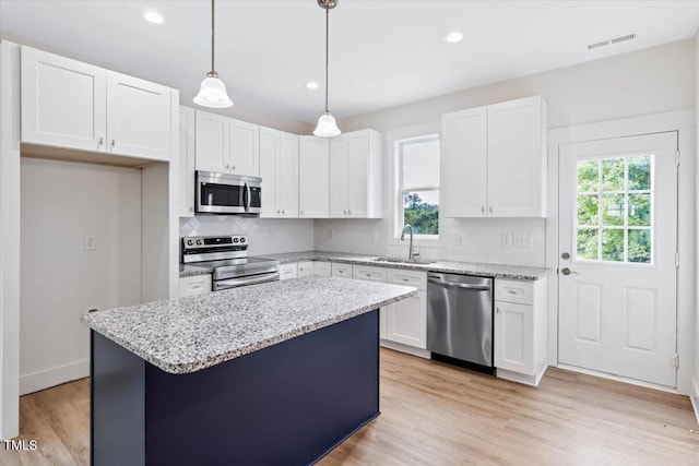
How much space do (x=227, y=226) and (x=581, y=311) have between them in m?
3.61

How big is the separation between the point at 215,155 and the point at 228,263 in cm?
108

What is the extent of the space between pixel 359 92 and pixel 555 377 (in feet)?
10.8

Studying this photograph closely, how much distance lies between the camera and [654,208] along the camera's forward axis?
2.84 meters

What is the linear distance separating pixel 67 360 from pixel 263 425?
235cm

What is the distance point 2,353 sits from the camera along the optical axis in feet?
7.22

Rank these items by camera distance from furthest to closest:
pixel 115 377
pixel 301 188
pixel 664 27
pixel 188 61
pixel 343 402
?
1. pixel 301 188
2. pixel 188 61
3. pixel 664 27
4. pixel 343 402
5. pixel 115 377

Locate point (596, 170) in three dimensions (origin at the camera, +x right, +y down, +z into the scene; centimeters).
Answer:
(210, -53, 310)

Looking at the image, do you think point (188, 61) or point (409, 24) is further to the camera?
point (188, 61)

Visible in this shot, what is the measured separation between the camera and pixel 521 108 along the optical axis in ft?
10.5

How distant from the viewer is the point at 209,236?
154 inches

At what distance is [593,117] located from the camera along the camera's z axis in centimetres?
311

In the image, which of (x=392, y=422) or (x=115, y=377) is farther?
(x=392, y=422)

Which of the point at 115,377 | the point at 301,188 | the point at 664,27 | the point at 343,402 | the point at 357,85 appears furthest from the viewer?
the point at 301,188

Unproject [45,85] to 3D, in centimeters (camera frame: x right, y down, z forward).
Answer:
(-194, -94, 232)

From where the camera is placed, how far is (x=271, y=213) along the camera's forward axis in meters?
4.13

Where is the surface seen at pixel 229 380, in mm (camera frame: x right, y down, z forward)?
(-503, 620, 1530)

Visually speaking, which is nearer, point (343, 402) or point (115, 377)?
point (115, 377)

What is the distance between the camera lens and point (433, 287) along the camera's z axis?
341 cm

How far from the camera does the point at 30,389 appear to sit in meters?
2.79

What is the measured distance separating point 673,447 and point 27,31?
5014mm

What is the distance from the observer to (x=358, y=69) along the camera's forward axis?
3.30 meters

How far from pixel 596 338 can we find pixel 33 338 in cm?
458
